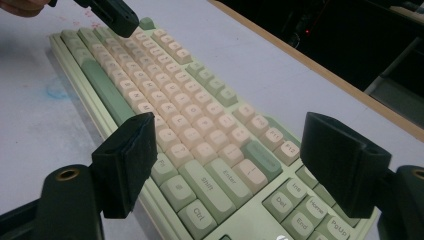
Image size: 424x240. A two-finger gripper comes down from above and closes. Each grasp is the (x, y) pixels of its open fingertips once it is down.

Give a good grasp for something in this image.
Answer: [[159, 57], [194, 50]]

